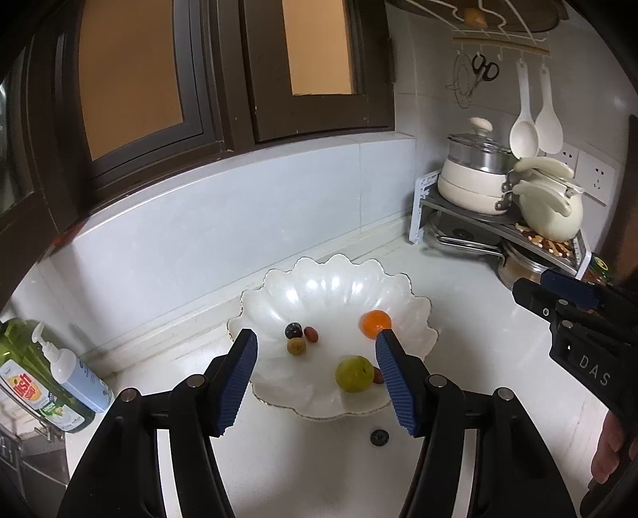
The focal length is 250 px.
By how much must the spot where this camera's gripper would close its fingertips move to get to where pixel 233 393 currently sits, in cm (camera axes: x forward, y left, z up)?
(-5.3, 3.0, -1.0)

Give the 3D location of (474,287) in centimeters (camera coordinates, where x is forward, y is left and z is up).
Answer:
(42.9, -32.5, -3.5)

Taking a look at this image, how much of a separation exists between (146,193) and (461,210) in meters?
0.548

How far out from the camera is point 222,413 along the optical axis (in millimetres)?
65

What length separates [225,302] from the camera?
0.400 m

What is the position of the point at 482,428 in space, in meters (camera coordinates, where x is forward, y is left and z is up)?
(0.055, -0.055, -0.052)

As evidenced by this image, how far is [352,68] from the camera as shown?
0.398 m

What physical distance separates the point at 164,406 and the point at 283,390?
251mm

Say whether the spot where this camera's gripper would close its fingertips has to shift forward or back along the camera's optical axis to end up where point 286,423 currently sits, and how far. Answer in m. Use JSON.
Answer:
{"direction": "forward", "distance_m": 0.138}

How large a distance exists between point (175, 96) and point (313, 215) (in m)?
0.357

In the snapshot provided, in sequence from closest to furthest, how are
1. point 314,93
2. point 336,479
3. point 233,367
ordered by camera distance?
1. point 233,367
2. point 336,479
3. point 314,93

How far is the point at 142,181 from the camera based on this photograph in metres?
0.314

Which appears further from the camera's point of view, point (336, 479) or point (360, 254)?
point (360, 254)

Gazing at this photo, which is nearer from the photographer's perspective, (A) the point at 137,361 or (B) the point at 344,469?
(B) the point at 344,469

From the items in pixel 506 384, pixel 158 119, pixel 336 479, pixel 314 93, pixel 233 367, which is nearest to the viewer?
pixel 233 367

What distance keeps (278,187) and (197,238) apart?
0.148m

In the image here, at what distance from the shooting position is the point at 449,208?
430 millimetres

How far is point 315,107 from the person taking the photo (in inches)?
15.38

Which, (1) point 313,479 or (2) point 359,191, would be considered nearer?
(1) point 313,479

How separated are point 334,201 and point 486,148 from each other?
32.1 cm

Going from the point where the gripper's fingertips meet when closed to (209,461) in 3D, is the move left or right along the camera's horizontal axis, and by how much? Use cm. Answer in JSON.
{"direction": "left", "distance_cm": 2.6}

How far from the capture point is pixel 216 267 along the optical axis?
37.4 centimetres

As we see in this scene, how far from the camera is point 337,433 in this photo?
0.832ft

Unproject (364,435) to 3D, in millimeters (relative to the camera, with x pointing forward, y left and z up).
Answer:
(247, -59, -202)

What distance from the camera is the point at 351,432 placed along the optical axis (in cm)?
25.3

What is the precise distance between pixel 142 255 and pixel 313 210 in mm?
296

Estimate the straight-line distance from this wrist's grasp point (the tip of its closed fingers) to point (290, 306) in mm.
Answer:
281
